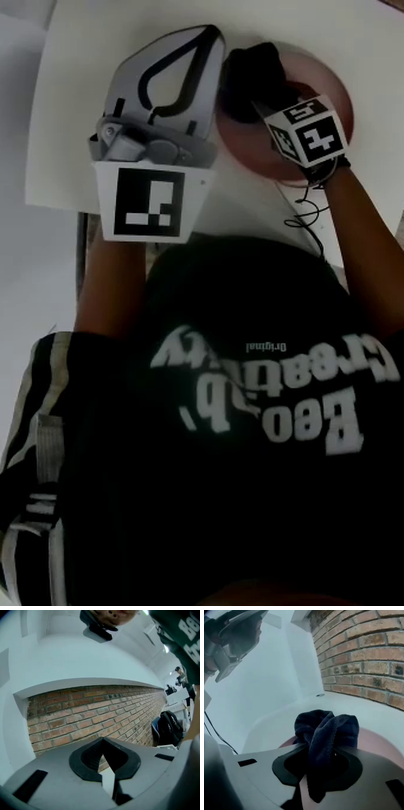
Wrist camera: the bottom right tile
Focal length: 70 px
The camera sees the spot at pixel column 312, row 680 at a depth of 50 centimeters.
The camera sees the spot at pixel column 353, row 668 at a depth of 23 centimeters.
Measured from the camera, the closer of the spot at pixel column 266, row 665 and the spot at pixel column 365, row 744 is the spot at pixel column 365, row 744.
